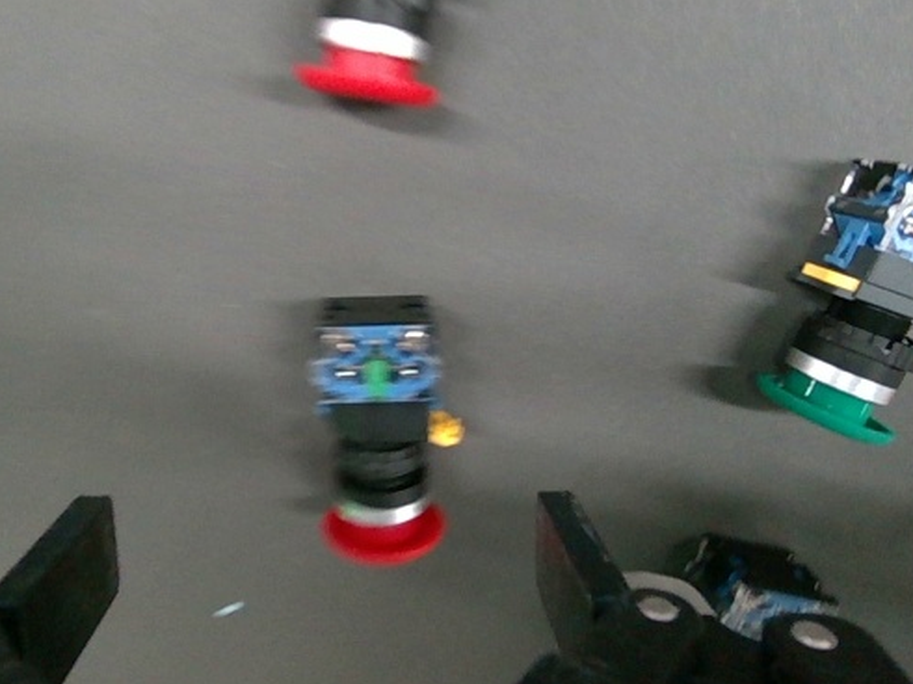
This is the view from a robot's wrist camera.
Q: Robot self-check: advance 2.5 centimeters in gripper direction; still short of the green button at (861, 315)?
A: Yes
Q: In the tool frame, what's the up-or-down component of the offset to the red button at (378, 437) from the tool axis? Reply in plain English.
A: Roughly 1.0 centimeters up.
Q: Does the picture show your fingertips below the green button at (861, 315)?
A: Yes.
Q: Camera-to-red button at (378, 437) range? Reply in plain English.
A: Its depth is about 20.8 centimeters.
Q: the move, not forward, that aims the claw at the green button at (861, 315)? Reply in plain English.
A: About 15.1 centimeters right and 4.5 centimeters up.
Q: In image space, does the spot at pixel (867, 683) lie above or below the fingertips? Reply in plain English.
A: The spot at pixel (867, 683) appears below the fingertips in the 2D image.
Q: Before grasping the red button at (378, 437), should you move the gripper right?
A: Yes
